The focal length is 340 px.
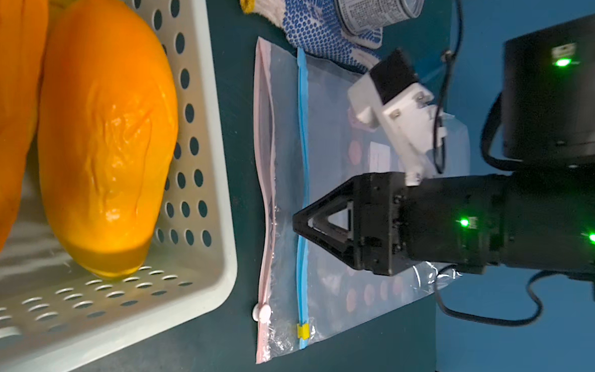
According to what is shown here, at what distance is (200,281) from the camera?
0.519 feet

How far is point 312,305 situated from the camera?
33.7cm

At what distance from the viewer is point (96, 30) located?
138 mm

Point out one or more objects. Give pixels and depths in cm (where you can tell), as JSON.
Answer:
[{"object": "clear zip-top bag", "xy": [329, 280]}, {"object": "white slider", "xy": [262, 312], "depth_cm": 28.0}]

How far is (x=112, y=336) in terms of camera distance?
4.60 inches

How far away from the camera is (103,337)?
11.4 centimetres

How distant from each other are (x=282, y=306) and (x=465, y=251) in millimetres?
160

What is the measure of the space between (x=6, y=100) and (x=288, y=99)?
24.0 cm

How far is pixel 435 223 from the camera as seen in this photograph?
224 millimetres

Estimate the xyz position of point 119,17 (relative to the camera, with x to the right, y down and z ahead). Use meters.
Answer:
(-0.075, -0.065, 0.144)

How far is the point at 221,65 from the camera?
26.2 centimetres

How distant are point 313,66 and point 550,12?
0.432m

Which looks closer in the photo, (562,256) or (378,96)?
(562,256)

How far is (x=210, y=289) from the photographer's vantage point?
0.154 metres

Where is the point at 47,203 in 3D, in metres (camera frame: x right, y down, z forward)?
(-0.116, 0.007, 0.143)

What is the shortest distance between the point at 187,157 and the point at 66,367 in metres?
0.104

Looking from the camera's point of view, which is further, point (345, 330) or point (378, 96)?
point (345, 330)

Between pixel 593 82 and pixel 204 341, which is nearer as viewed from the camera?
pixel 593 82
